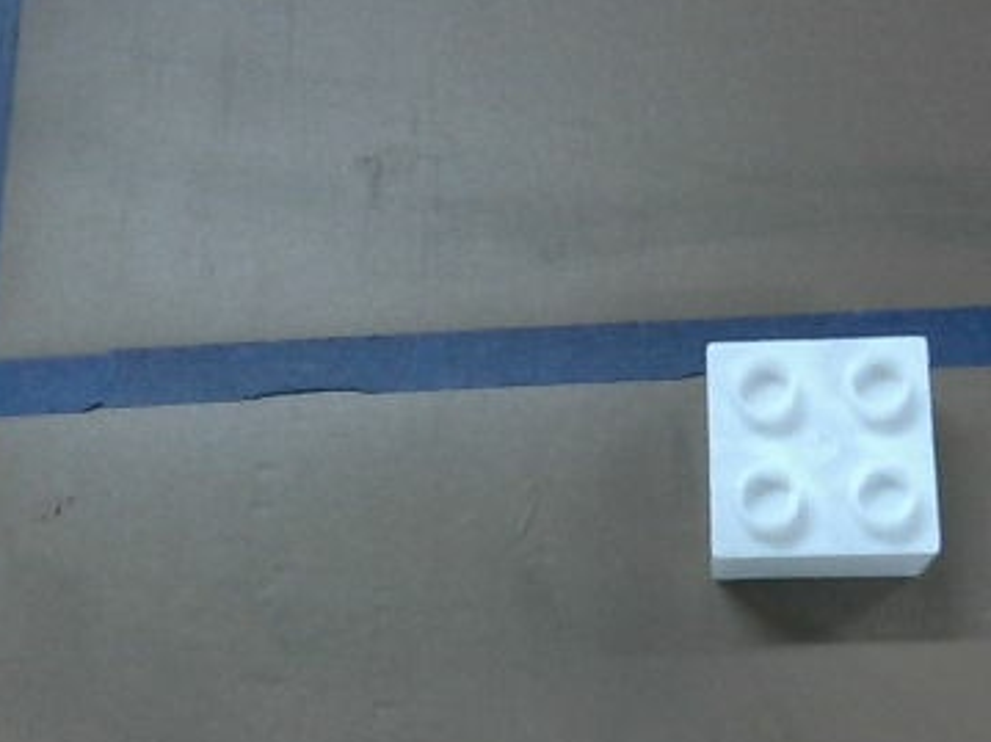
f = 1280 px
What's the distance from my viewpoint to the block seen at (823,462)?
Approx. 18.2 cm
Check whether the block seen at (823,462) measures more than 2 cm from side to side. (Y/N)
Y
